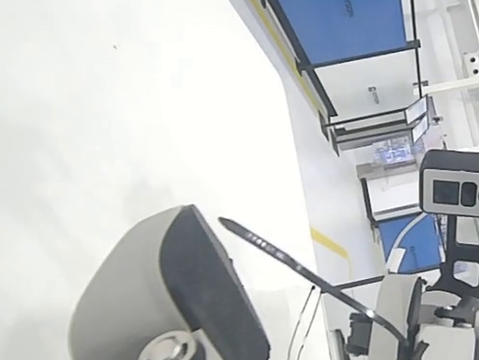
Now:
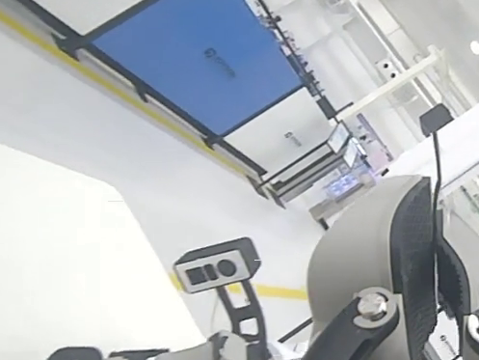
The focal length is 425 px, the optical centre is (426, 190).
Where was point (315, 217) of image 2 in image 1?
[359, 175]
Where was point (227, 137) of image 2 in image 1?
[318, 69]
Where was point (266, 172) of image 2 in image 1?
[336, 115]
